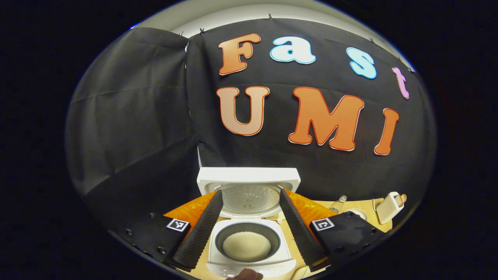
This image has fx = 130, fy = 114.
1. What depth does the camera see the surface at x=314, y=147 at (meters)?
0.541
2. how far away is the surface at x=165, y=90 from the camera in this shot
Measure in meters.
0.557
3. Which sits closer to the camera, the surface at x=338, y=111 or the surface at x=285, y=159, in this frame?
surface at x=338, y=111
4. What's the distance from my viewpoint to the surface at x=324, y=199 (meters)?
0.574
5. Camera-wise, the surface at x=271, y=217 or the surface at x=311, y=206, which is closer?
surface at x=311, y=206
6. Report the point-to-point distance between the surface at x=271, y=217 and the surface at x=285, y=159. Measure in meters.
0.347
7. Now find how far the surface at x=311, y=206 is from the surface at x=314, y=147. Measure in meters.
0.517
